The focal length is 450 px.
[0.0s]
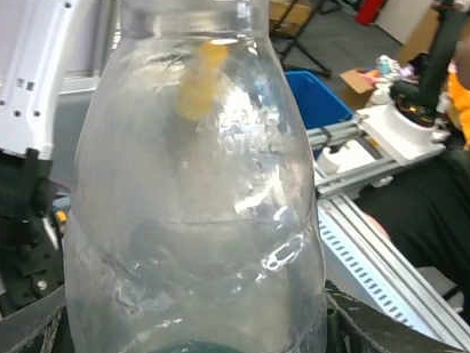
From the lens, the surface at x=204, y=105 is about 8cm away.
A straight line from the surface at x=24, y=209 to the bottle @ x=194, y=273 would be 41cm long.
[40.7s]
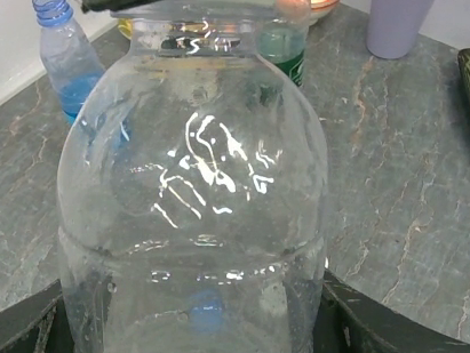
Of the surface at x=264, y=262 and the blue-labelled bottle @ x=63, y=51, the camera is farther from the blue-labelled bottle @ x=63, y=51.
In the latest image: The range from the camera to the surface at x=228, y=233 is 8cm.
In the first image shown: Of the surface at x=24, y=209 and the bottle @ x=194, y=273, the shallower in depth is the bottle @ x=194, y=273.
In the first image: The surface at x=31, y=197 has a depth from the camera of 43cm.
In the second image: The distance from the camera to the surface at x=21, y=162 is 57cm.
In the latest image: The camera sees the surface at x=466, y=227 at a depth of 50cm.
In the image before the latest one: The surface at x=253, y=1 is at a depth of 8cm.
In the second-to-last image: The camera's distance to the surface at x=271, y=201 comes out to 8cm.
